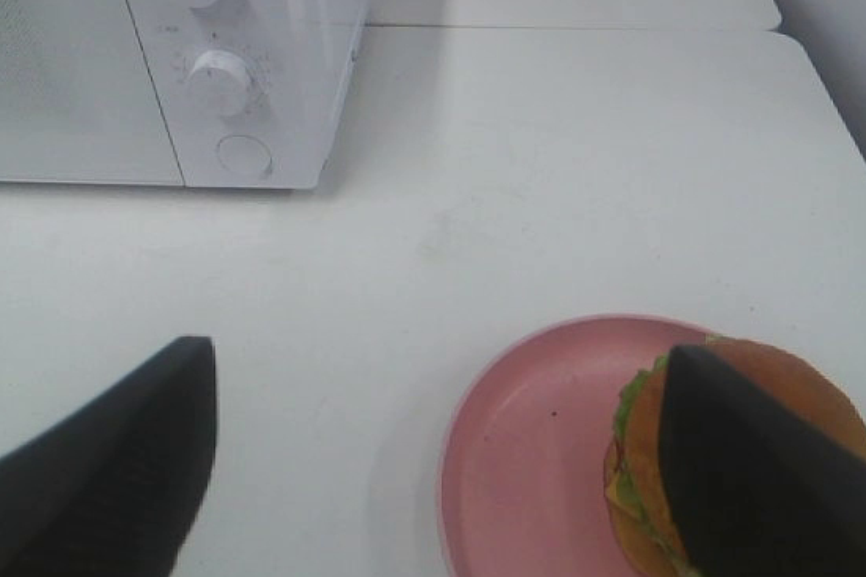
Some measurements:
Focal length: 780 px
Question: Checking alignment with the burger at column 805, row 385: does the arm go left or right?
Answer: Relative to my fingers, the burger at column 805, row 385 is on my right.

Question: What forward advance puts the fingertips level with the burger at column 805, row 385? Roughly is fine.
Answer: The along-axis distance from the fingertips to the burger at column 805, row 385 works out to 7 inches.

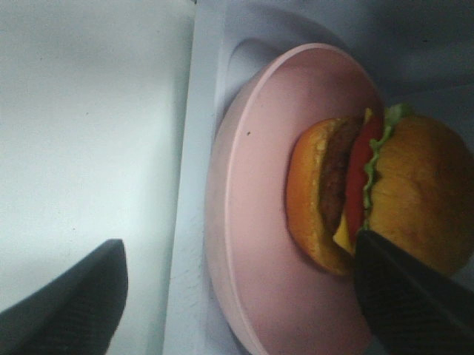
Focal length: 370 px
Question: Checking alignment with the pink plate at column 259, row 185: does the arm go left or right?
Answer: Relative to my fingers, the pink plate at column 259, row 185 is on my right.

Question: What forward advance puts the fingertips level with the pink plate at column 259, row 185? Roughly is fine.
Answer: The along-axis distance from the fingertips to the pink plate at column 259, row 185 works out to 4 inches.

